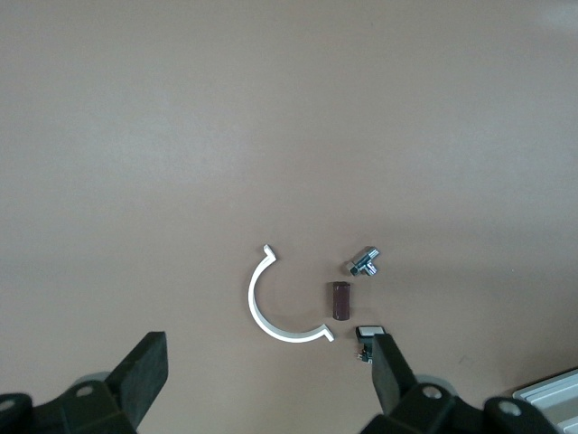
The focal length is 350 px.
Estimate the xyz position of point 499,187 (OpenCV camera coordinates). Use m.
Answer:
(0.358, -0.057, 0.598)

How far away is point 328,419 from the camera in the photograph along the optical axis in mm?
640

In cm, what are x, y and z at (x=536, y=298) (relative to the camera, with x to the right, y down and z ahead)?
(43.7, 13.9, 62.1)

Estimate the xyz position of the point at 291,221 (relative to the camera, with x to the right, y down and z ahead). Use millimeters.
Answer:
(-1, 0, 598)

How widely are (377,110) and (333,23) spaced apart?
15.6cm

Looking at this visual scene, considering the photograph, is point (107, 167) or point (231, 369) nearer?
point (107, 167)

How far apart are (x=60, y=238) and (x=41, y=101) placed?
227 mm

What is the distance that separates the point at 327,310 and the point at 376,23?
488mm

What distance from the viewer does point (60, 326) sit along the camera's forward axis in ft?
2.010

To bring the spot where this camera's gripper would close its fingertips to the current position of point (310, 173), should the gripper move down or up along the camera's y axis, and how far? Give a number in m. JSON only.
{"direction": "up", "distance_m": 0.142}

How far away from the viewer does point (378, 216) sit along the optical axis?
600mm

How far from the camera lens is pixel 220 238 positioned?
60.0cm

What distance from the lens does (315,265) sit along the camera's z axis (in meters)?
0.608

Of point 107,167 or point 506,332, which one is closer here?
point 107,167

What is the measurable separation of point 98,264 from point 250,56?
43.6cm

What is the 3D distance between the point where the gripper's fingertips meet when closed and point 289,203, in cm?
44.0

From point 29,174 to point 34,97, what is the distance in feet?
0.414

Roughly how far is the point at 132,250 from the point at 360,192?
1.326 ft

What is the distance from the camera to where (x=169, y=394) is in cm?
63.0

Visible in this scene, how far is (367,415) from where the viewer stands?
2.100 feet

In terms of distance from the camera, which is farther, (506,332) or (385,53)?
(506,332)

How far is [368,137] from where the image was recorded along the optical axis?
0.585m

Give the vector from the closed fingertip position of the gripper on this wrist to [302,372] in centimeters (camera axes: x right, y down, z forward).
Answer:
(3.0, 21.0, 46.5)

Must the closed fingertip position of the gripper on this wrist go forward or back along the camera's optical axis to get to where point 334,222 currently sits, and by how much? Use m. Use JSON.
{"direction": "forward", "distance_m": 0.436}

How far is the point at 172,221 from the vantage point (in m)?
0.595
